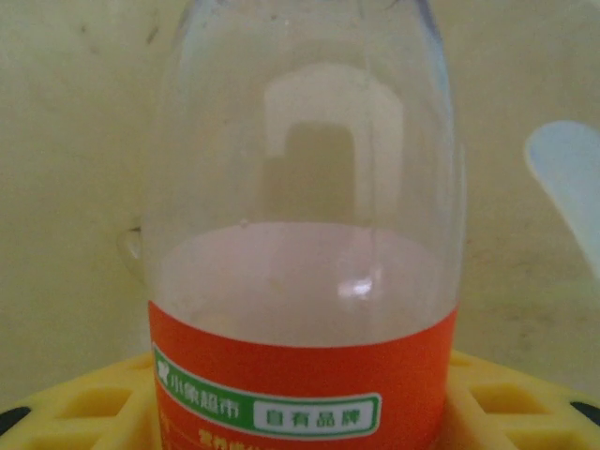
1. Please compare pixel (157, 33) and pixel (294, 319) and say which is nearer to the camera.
pixel (294, 319)
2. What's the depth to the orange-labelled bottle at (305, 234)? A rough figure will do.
6 cm
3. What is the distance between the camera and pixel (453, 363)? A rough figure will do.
8 cm
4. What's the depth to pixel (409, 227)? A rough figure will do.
7 cm
